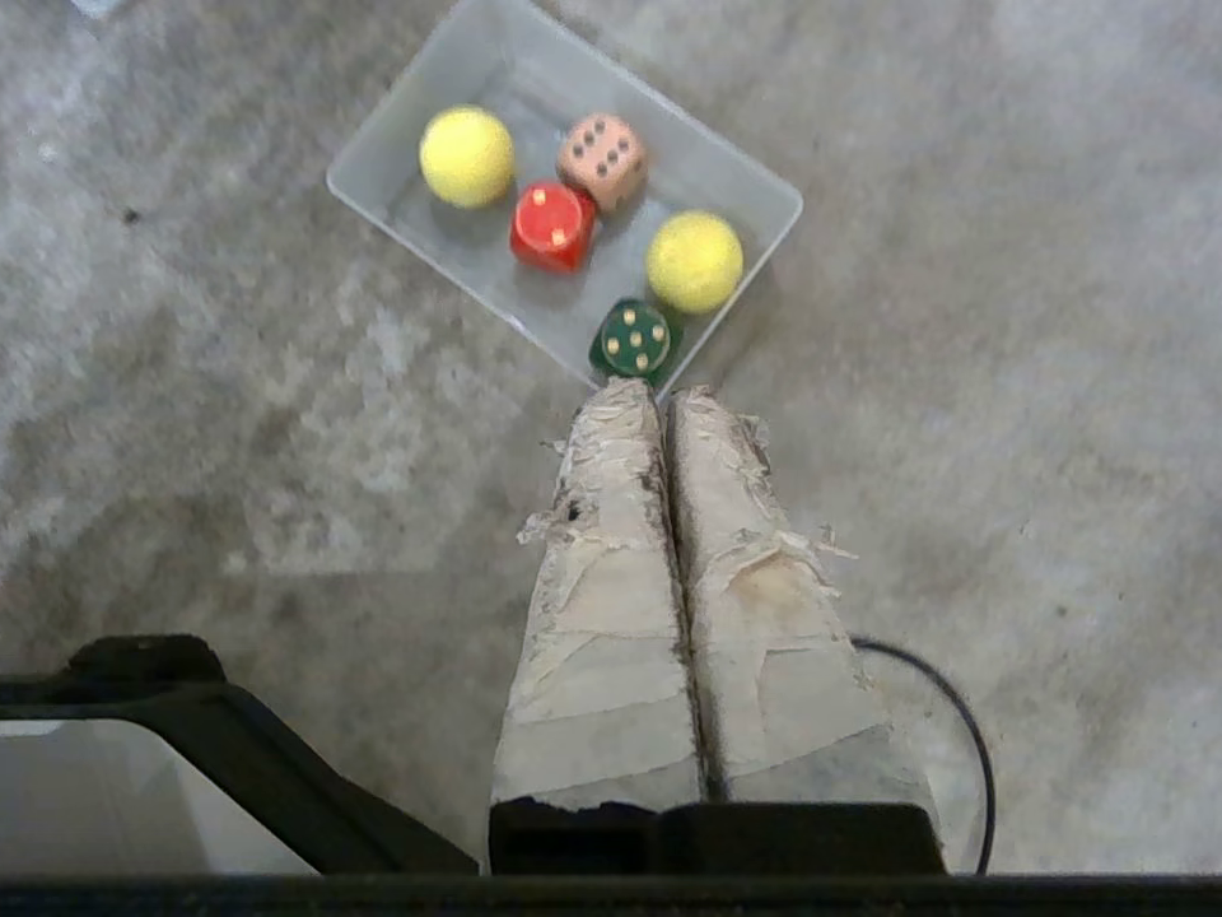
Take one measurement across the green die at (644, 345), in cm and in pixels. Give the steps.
Physical size ≈ 5.0 cm
Opposite edges: (599, 327), (670, 356)
Apparent size = sqrt((670 - 599)^2 + (356 - 327)^2) = 77 px
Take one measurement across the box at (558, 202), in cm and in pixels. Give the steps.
Physical size ≈ 18.7 cm
Opposite edges: (483, 306), (645, 83)
Apparent size = sqrt((645 - 483)^2 + (306 - 83)^2) = 276 px
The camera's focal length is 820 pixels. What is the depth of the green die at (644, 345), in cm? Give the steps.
Depth = focal length * physical size / apparent size = 820 * 5.0 / 77 = 53.2 cm
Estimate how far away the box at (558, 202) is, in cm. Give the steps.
Depth = focal length * physical size / apparent size = 820 * 18.7 / 276 = 55.6 cm
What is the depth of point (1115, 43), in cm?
58.3
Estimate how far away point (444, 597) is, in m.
0.587
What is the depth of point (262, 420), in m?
0.603
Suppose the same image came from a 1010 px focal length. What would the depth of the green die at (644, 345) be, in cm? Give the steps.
Depth = focal length * physical size / apparent size = 1010 * 5.0 / 77 = 65.6 cm
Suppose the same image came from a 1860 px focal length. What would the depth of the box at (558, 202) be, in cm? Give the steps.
Depth = focal length * physical size / apparent size = 1860 * 18.7 / 276 = 126.0 cm
